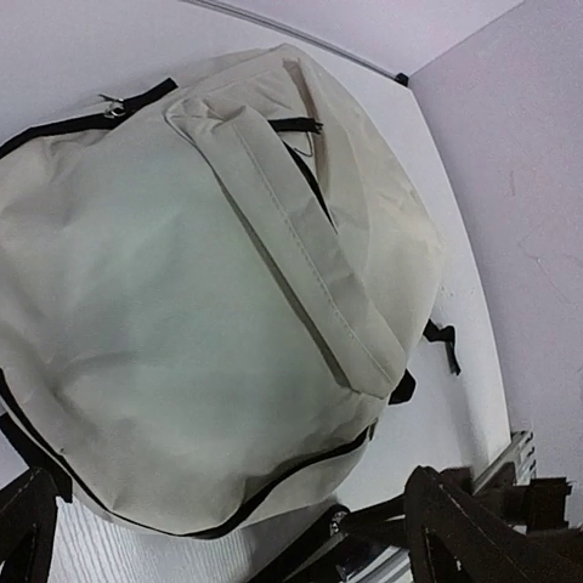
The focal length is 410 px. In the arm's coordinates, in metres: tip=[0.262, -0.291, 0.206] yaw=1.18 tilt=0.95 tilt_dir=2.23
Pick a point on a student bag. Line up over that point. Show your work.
Student bag: pixel (186, 279)
Spot straight below the gripper: (100, 454)
Offset right in the image ≈ 0.035 m
Offset up in the image ≈ 0.091 m
Image right, in the arm's axes = (cos(yaw), sin(yaw)) = (cos(1.18), sin(1.18)) = (0.381, 0.925)
Image up, in the arm's axes = (-sin(yaw), cos(yaw)) = (-0.925, 0.381)
Move = offset right × image right + offset up × image up = 0.035 × (0.381, 0.925) + 0.091 × (-0.925, 0.381) = (-0.071, 0.067) m
Goal = tip + move = (0.262, -0.291) + (-0.071, 0.067) = (0.191, -0.224) m
Length of the move = √((-0.071)² + 0.067²) = 0.098 m
Lined up to begin with (within 0.02 m)? 0.098 ≥ 0.02, so no
